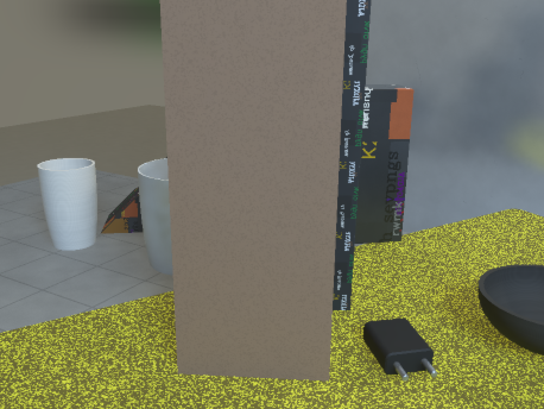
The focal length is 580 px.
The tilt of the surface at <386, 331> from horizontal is 0 deg.
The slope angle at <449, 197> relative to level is 90 deg.
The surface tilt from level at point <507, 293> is 54 deg.
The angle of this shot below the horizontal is 18 deg.
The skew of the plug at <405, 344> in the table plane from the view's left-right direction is 79 deg.
